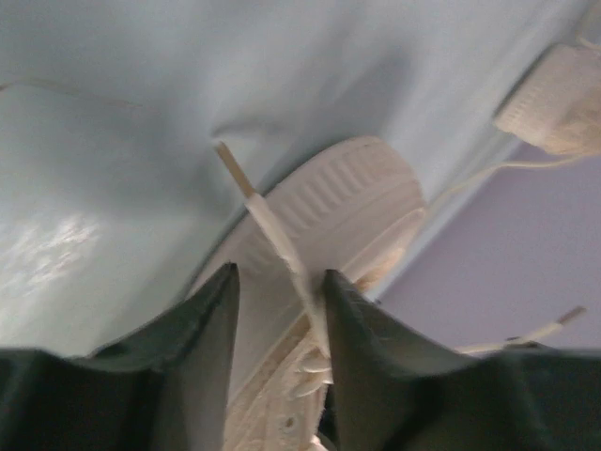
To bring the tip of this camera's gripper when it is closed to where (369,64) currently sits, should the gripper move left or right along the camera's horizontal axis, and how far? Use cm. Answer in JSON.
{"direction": "right", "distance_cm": 3.4}

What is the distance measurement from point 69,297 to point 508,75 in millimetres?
319

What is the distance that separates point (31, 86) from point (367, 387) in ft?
0.26

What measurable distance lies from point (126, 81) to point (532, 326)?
837mm

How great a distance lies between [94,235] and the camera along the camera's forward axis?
107 millimetres

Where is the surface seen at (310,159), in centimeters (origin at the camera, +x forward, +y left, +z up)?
(16.7, -0.4, 2.7)

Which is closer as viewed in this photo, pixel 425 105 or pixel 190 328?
pixel 190 328

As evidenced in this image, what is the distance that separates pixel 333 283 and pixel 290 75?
0.06 meters

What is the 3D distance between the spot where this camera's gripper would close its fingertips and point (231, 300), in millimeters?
26

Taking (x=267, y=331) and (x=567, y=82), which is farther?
(x=567, y=82)

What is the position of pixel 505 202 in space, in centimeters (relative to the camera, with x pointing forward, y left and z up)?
(75.1, -37.5, 4.2)

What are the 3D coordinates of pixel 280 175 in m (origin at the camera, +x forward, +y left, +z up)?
(0.160, 0.008, 0.020)

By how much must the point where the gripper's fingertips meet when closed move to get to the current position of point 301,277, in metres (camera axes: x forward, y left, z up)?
(-0.009, -0.009, 0.000)

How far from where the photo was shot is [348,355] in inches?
3.48

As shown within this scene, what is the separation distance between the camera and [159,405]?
0.179ft

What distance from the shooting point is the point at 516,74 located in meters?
0.32

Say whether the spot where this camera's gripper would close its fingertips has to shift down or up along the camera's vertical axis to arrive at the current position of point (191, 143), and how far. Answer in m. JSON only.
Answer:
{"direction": "up", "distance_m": 0.041}

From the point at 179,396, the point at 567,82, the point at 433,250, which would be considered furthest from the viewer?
the point at 433,250

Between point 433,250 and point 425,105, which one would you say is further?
point 433,250

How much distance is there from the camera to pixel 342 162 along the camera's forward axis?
0.16 m

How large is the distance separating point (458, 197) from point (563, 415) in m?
0.62

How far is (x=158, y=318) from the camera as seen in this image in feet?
0.31

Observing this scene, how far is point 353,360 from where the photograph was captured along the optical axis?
0.08m

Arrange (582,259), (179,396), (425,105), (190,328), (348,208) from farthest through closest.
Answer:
1. (582,259)
2. (425,105)
3. (348,208)
4. (190,328)
5. (179,396)

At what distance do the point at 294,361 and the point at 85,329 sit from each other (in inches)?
3.06

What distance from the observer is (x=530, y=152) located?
2.370ft

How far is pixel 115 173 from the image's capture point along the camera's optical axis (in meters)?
0.10
